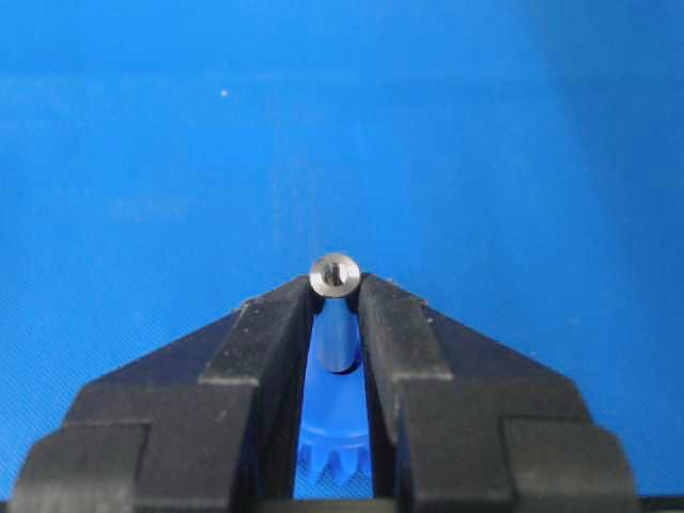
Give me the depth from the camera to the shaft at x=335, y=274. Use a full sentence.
The shaft at x=335, y=274 lies at roughly 0.157 meters from the camera.

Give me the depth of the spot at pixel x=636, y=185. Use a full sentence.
The spot at pixel x=636, y=185 lies at roughly 0.267 meters from the camera.

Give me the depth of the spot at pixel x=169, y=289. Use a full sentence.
The spot at pixel x=169, y=289 lies at roughly 0.236 meters from the camera.

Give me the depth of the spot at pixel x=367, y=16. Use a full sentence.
The spot at pixel x=367, y=16 lies at roughly 0.287 meters from the camera.

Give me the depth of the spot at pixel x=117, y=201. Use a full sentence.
The spot at pixel x=117, y=201 lies at roughly 0.249 meters from the camera.

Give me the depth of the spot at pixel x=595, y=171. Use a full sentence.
The spot at pixel x=595, y=171 lies at roughly 0.268 meters from the camera.

